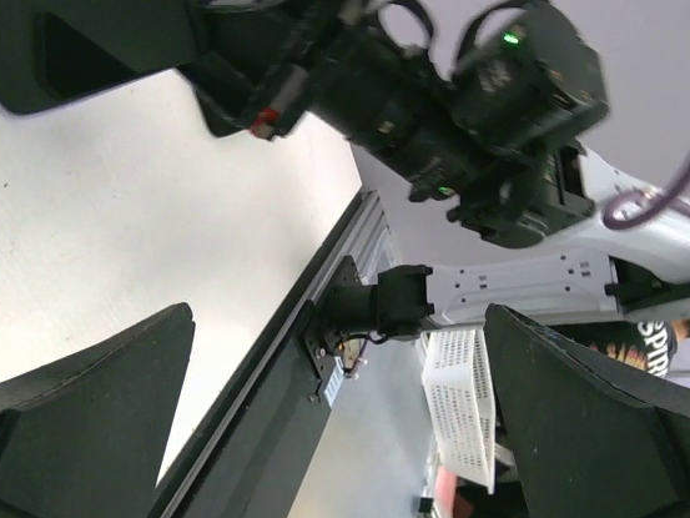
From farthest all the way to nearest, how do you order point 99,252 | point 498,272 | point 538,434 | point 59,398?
point 498,272
point 99,252
point 538,434
point 59,398

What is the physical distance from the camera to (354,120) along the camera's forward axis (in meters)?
0.27

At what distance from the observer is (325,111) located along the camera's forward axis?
267mm

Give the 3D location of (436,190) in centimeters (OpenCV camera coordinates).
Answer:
(5.5, -4.2, 29.7)

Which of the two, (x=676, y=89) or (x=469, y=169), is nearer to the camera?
(x=469, y=169)

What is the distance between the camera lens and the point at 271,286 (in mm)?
538

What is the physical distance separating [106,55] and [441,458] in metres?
1.02

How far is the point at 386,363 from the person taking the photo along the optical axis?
81.6 cm

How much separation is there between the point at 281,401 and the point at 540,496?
440mm

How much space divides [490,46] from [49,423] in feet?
0.77

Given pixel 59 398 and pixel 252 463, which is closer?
pixel 59 398

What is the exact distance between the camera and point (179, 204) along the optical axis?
419 mm

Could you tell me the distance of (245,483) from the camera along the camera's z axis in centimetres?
45.1

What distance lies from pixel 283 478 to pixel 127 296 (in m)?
0.27

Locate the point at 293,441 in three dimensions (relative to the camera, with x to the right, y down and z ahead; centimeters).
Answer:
(-5.6, 19.7, 53.0)

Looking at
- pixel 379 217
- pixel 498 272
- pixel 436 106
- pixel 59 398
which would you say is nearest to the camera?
pixel 59 398

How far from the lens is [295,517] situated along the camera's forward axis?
51.6cm

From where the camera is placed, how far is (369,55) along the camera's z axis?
0.820 ft

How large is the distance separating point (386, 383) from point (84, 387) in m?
0.75

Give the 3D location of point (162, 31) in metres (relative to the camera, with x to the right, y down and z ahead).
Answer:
(-0.093, -0.116, 0.248)

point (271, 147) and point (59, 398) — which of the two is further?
point (271, 147)

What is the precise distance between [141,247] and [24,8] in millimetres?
175

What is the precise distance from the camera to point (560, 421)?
9.8 centimetres
